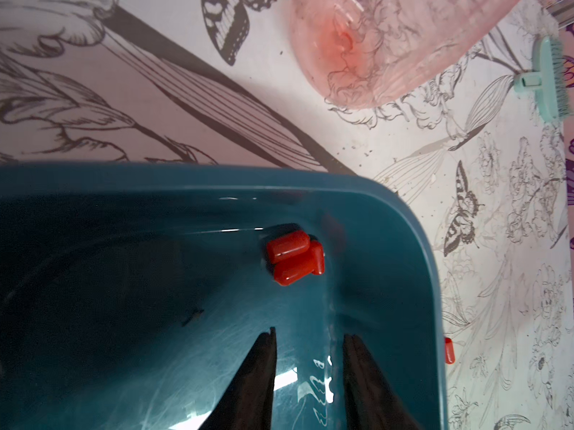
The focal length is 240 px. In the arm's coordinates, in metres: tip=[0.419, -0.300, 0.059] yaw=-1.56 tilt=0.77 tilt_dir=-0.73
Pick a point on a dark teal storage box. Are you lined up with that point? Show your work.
Dark teal storage box: pixel (115, 247)
Spot straight below the gripper: (272, 320)
Offset right in the image ≈ -0.066 m
Offset up in the image ≈ 0.038 m
Image right, in the arm's axes = (cos(yaw), sin(yaw)) = (cos(-1.56), sin(-1.56)) = (0.011, -1.000)
Image up, in the arm's axes = (-sin(yaw), cos(yaw)) = (1.000, 0.011)
Move = offset right × image right + offset up × image up = -0.066 × (0.011, -1.000) + 0.038 × (1.000, 0.011) = (0.037, 0.066) m
Target = tip + move = (0.419, -0.300) + (0.037, 0.066) = (0.456, -0.234) m
Distance to move = √(0.037² + 0.066²) = 0.076 m
Lined up (within 0.02 m)? 0.076 ≥ 0.02, so no
